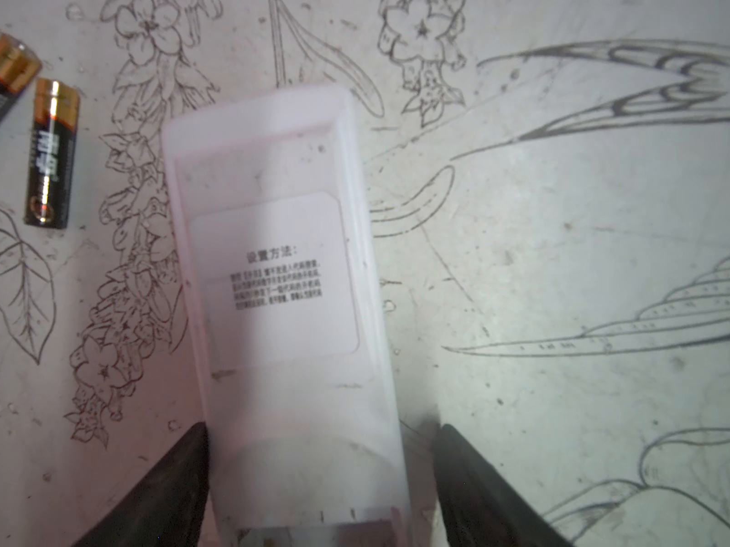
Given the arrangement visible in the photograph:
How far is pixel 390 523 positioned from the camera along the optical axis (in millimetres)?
85

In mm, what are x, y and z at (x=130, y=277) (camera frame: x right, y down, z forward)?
(-80, 1, 94)

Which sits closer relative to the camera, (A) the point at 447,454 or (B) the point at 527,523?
(B) the point at 527,523

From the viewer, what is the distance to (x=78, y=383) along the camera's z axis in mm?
96

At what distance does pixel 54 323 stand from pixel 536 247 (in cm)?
16.1

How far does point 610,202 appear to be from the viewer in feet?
0.321

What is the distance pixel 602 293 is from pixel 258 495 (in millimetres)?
112

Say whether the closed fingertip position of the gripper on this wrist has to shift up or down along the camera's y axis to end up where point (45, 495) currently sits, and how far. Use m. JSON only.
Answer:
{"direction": "down", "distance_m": 0.028}

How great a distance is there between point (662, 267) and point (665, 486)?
6.0cm

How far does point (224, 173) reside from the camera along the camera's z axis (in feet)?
0.251

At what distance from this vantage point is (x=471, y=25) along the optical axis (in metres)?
0.093

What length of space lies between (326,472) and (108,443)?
0.268 feet

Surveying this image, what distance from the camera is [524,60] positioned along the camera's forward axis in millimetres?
94

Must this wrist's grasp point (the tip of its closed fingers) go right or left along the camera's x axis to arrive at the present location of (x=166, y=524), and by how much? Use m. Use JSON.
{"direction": "left", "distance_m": 0.031}

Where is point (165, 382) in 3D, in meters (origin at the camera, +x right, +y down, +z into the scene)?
(-0.068, 0.035, 0.097)

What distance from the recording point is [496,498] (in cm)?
7.0

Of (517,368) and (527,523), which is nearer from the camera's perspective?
(527,523)

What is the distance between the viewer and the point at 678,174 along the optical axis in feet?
0.321

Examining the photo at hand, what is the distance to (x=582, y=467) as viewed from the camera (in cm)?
10.4

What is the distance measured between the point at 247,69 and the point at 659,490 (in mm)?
171

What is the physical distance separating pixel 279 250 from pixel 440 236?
49mm

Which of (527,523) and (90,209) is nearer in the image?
(527,523)

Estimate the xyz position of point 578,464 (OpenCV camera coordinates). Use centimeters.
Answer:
(6.3, 5.3, 10.4)

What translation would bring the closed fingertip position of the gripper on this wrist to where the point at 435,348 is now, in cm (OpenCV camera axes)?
(3.5, -2.7, 0.6)

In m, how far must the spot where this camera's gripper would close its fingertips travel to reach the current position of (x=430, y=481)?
0.038
